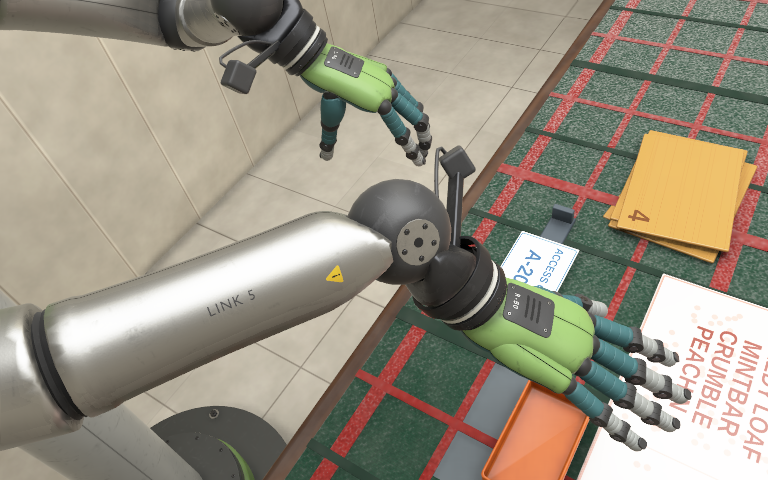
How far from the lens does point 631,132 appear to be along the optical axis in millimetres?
1031

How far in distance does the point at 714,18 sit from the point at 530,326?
1.085 m

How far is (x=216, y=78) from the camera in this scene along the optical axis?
6.540 feet

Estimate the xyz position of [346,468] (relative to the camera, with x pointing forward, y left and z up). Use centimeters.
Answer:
(72.2, 4.5, -27.7)

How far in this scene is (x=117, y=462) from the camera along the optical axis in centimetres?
105.6

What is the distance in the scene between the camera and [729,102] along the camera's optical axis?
41.06 inches

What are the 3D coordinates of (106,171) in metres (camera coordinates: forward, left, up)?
(1.757, 0.818, 0.202)

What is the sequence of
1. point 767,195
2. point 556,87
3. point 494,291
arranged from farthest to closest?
point 556,87, point 767,195, point 494,291

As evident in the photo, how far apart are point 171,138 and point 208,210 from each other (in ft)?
1.093

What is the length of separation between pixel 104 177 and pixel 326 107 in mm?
1338

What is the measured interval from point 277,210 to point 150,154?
46.1 cm

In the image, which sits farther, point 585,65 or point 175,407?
point 175,407

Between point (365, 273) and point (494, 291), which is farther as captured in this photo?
point (494, 291)

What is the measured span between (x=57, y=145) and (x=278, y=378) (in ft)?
2.855

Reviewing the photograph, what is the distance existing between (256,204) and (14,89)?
85.4 centimetres

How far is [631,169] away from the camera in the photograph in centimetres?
97.5

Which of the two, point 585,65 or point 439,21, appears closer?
point 585,65

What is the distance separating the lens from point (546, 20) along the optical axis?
8.683ft

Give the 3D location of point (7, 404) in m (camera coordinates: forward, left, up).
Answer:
(0.313, 0.198, -0.086)

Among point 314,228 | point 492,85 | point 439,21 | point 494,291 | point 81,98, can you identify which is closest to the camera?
point 314,228

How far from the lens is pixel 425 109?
7.751ft

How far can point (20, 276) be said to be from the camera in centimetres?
163.8

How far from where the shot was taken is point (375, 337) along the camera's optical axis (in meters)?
0.843
